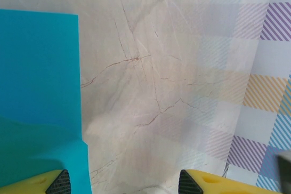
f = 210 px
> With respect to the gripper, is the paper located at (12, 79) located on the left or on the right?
Left.
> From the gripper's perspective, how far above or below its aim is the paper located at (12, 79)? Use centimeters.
Up 4.9 cm.
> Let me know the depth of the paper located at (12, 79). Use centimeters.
About 6.8 cm.
